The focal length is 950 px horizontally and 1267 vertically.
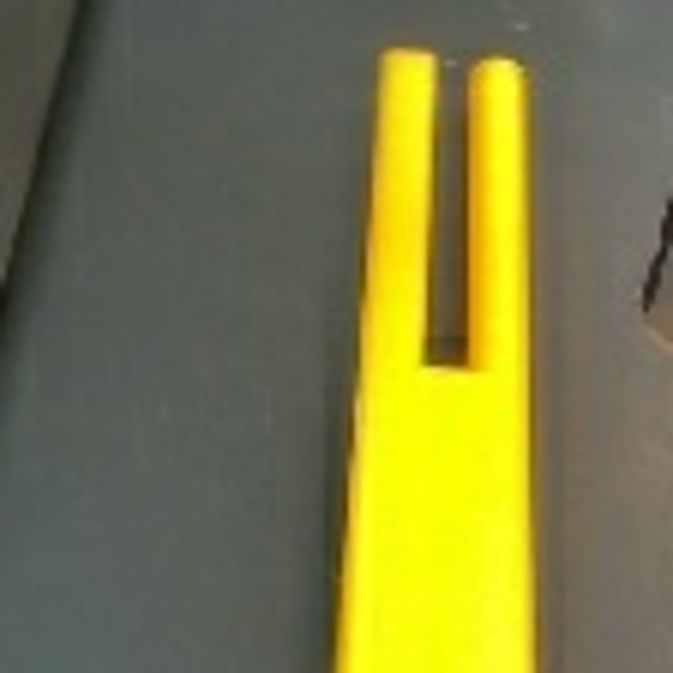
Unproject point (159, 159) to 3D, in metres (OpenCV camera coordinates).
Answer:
(-0.049, -0.037, 0.263)

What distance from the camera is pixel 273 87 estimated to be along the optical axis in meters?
0.27

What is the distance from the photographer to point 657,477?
217 millimetres

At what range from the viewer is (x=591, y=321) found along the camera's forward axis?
235mm

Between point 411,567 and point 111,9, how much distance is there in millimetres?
167

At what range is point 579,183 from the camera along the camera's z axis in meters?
0.25

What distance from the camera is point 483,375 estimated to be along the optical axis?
0.21 meters

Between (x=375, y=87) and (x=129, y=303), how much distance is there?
8.4 centimetres

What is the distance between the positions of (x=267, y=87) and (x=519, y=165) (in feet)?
0.25

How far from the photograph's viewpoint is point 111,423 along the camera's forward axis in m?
0.23

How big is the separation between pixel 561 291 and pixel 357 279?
53 mm

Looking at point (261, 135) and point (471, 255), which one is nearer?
point (471, 255)

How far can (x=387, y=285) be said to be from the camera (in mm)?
224

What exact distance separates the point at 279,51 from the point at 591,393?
119 millimetres

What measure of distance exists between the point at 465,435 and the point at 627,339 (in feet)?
0.17

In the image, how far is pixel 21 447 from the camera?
229 millimetres

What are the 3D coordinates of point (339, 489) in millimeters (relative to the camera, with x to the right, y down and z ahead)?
(1, 26, 221)

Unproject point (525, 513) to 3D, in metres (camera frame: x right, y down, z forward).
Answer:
(0.041, 0.028, 0.202)

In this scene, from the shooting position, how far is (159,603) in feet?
0.70
